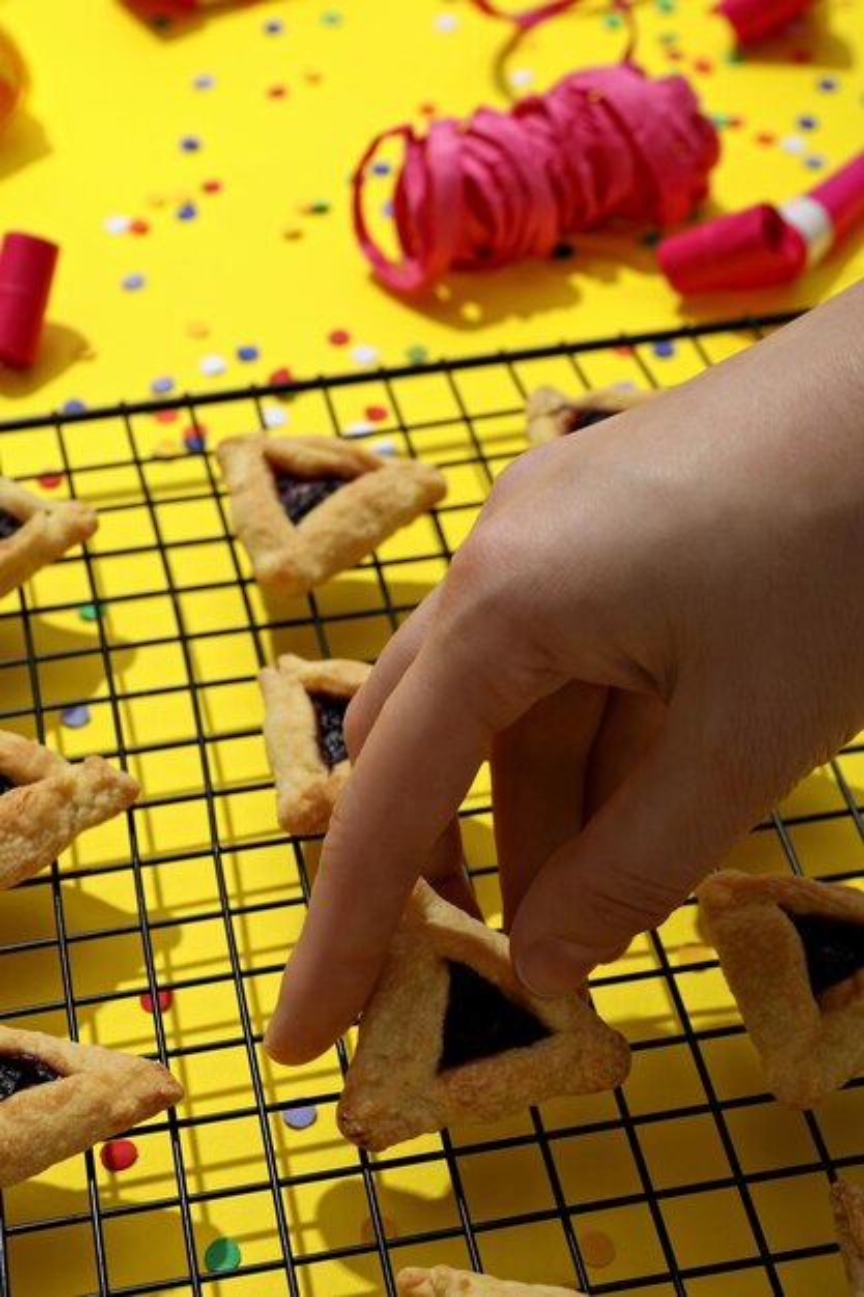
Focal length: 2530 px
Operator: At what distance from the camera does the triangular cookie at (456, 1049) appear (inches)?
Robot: 18.1
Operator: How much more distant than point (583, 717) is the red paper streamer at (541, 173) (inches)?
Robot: 9.0
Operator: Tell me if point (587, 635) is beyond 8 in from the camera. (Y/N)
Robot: Y
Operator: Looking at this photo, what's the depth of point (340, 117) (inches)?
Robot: 30.0
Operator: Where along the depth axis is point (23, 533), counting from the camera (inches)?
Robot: 21.6
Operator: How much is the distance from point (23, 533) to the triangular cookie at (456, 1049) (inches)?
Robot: 6.4
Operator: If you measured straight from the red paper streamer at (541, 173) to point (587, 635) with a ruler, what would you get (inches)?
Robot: 12.3
